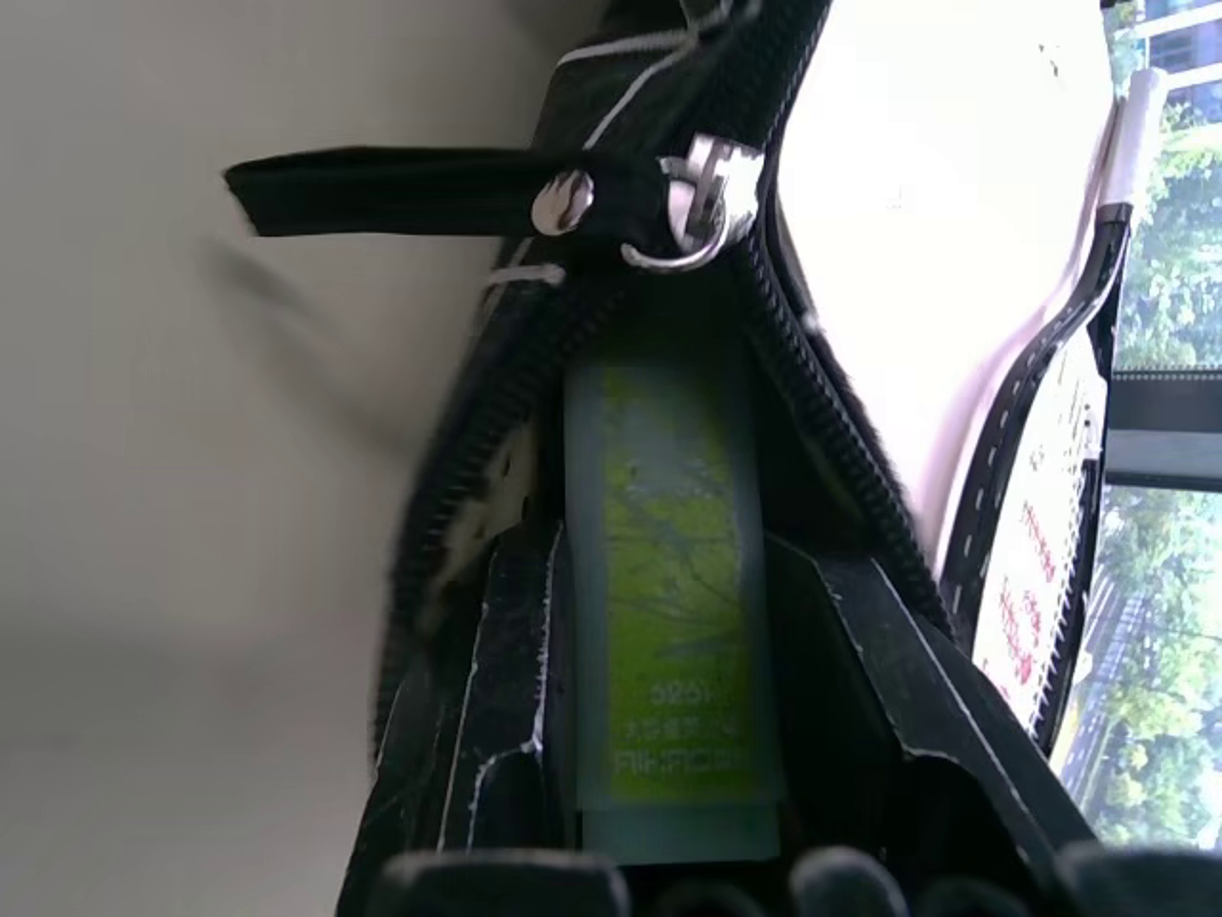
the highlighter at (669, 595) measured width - 0.019 m.
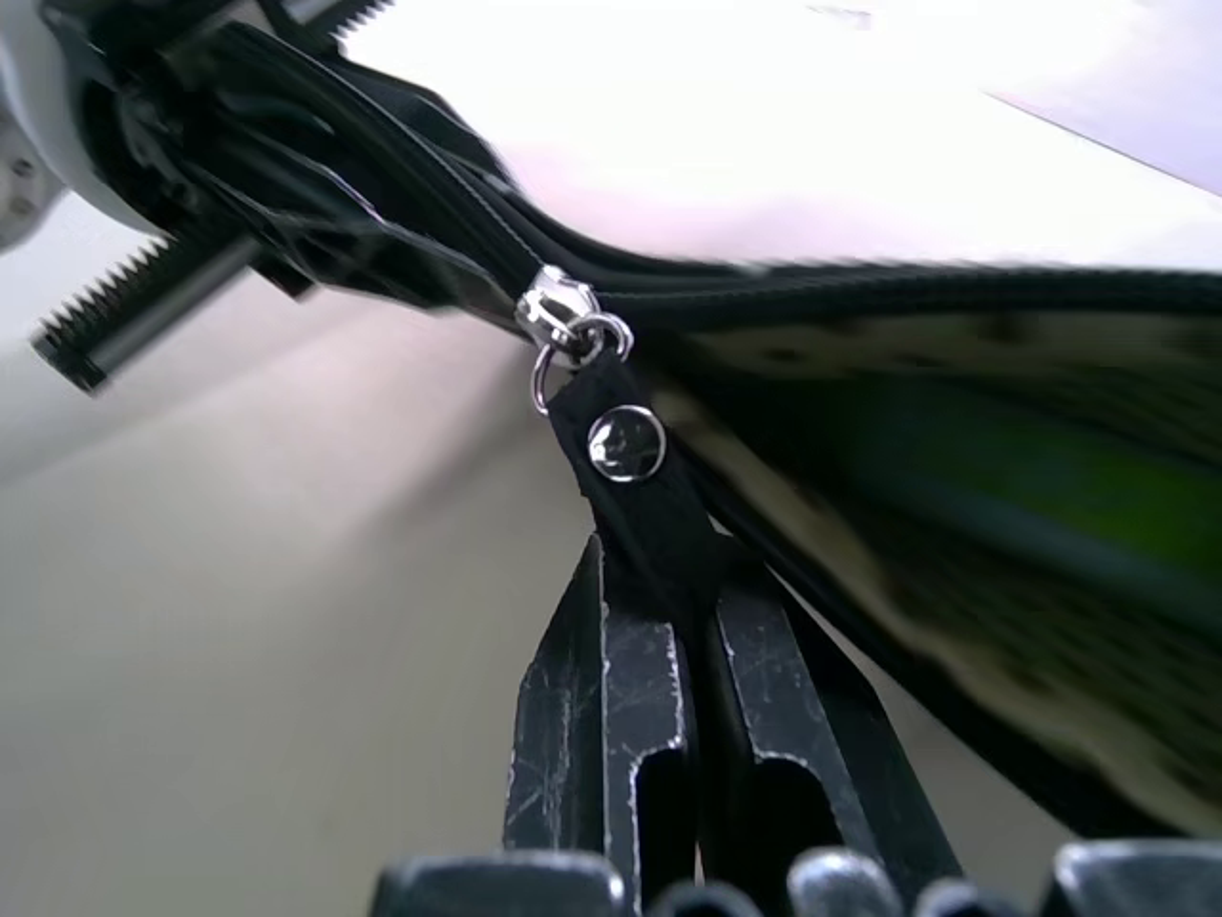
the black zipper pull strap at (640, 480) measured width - 0.010 m.
